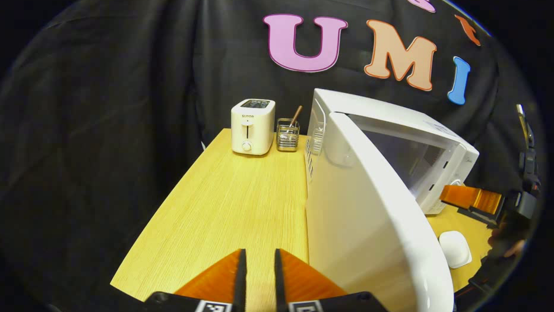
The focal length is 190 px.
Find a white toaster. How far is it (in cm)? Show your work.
Position in the image: (252, 129)
Edge pixels: (231, 125), (273, 127)
Size in the image = sqrt((273 - 231)^2 + (127 - 125)^2) = 42 px
Actual size ≈ 13.3 cm
Depth = focal length * actual size / size in the image = 190 * 13.3 / 42 = 60.2 cm
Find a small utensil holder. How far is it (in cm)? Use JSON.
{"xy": [286, 130], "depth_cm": 64.6}
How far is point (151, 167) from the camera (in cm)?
52.6
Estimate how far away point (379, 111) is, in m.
0.32
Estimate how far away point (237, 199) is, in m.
0.43
